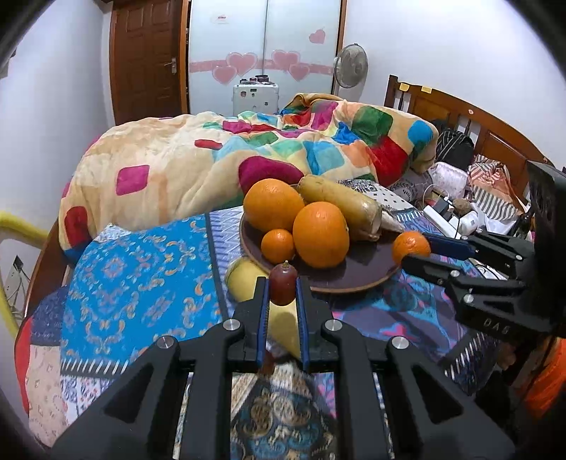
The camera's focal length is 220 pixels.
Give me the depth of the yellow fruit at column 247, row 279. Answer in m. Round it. About 0.17 meters.
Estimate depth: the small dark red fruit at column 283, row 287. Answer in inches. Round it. About 5 inches.
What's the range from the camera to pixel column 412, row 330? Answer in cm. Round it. About 16 centimeters.
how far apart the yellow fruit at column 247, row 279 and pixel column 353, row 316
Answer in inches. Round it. About 4 inches.
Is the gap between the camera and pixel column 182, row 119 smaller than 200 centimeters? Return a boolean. True
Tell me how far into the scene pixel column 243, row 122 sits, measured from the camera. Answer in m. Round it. About 0.88 meters.
